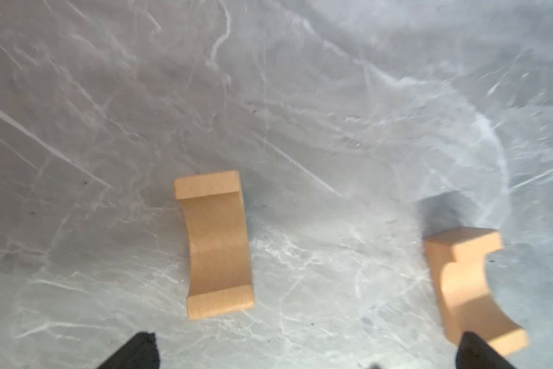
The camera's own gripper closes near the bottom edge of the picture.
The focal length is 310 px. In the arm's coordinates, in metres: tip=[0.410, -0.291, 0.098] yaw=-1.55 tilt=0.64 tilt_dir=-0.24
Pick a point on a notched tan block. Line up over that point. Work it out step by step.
Notched tan block: pixel (208, 194)
Spot straight below the gripper: (276, 293)
Gap right in the image ≈ -0.035 m
Gap up in the image ≈ 0.048 m
Image right, in the arm's axes = (cos(yaw), sin(yaw)) = (cos(-1.55), sin(-1.55)) = (0.021, -1.000)
Image up, in the arm's axes = (-sin(yaw), cos(yaw)) = (1.000, 0.021)
Move = gap right · image right + gap up · image up = -0.035 · (0.021, -1.000) + 0.048 · (1.000, 0.021) = (0.047, 0.036) m
Goal = tip + move = (0.410, -0.291) + (0.047, 0.036) = (0.457, -0.255) m
Length of the move = √(0.047² + 0.036²) = 0.059 m
Lined up before moving (within 0.02 m)? 0.059 ≥ 0.02, so no
